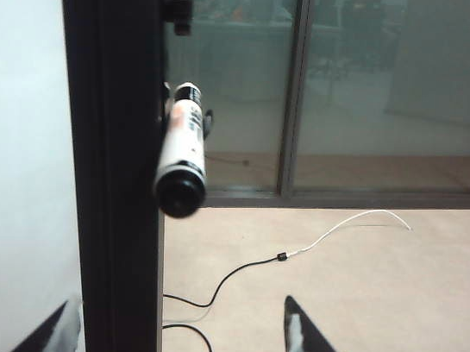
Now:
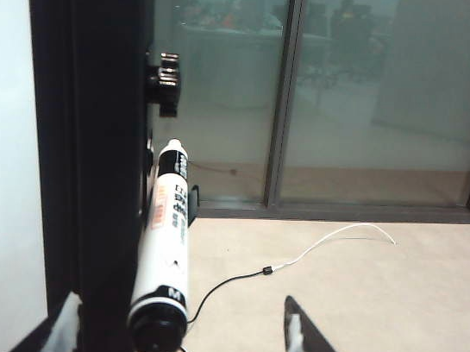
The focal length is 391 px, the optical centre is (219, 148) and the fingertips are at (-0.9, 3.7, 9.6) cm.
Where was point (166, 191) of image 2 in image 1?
[183, 110]
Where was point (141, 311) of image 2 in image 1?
[166, 177]
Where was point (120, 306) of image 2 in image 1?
[145, 208]
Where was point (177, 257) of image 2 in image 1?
[194, 147]
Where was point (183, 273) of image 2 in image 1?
[200, 158]
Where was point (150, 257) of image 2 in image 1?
[171, 146]
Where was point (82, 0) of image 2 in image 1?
out of view
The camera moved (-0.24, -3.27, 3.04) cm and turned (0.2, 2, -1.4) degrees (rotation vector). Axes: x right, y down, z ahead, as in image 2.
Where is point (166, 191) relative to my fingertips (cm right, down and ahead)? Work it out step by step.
Same point in image 1: (183, 110)
Lens distortion: small
Corrected for the turn = (183, 110) rotated by (-0.2, -2, 1.4) degrees = (170, 110)
Shift in y = 110 - 191 = -81 px
Pixels from centre = 110 - 148 = -38 px
Depth = (focal length * move down - pixels from centre * move ahead) / shift = (391 * (-3.27) - (-38) * 3.04) / (-81) = (-1278.57 - (-115.52)) / (-81) = -1163.05 / (-81) = 14.4 cm
Right of the camera = (x - centre x) * depth / focal length = (166 - 219) * 14.4 / 391 = -2.0 cm
Down from the camera = (y - centre y) * depth / focal length = (191 - 148) * 14.4 / 391 = 1.6 cm
Offset = (right, down, depth) - fingertips = (-2.0, 1.6, 14.4) - (-0.9, 3.7, 9.6) = (-1.1, -2.1, 4.8) cm
Would closing now pinch that exact spot? no
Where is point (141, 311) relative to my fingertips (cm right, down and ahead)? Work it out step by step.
Same point in image 1: (166, 177)
Lens distortion: small
Corrected for the turn = (166, 177) rotated by (-0.2, -2, 1.4) degrees = (151, 177)
Shift in y = 177 - 311 = -134 px
Pixels from centre = 177 - 148 = 29 px
Depth = (focal length * move down - pixels from centre * move ahead) / shift = (391 * (-3.27) - 29 * 3.04) / (-134) = (-1278.57 - 88.16) / (-134) = -1366.73 / (-134) = 10.2 cm
Right of the camera = (x - centre x) * depth / focal length = (141 - 219) * 10.2 / 391 = -2.0 cm
Down from the camera = (y - centre y) * depth / focal length = (311 - 148) * 10.2 / 391 = 4.3 cm
Offset = (right, down, depth) - fingertips = (-2.0, 4.3, 10.2) - (-0.9, 3.7, 9.6) = (-1.1, 0.6, 0.6) cm
Would closing now pinch that exact spot? yes
